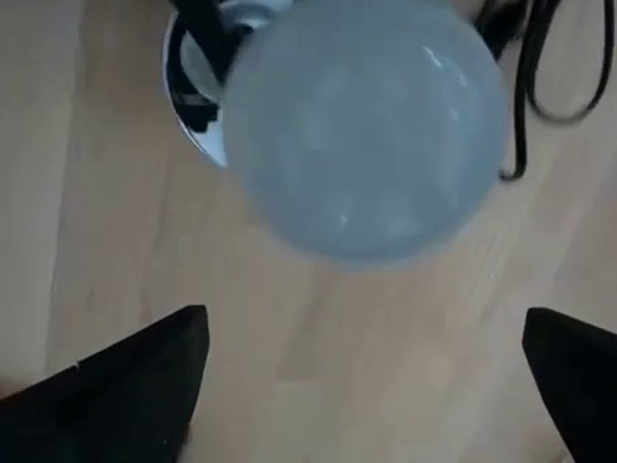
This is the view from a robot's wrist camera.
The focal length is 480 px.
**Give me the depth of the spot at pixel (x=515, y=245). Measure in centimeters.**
Estimated at 29.3 centimeters.

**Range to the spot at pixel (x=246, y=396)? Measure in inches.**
Close to 11.0 inches.

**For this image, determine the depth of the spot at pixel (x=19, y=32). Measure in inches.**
7.5 inches.

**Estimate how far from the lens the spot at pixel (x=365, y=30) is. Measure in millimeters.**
Depth: 91 millimeters.

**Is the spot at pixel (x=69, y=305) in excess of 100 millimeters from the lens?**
yep

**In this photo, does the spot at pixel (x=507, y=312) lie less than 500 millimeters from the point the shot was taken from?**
yep

